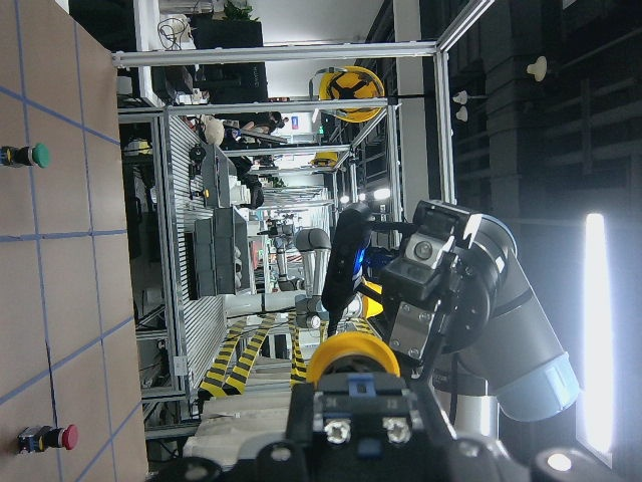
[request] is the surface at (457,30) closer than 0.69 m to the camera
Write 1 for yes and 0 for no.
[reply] 0
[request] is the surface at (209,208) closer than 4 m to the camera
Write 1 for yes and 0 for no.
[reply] 1
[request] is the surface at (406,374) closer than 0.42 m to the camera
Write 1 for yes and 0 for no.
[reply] 1
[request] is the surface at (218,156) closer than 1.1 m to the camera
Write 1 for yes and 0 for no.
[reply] 0
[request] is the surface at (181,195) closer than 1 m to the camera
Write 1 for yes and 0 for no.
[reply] 0
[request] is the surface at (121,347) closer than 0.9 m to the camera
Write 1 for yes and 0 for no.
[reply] 0
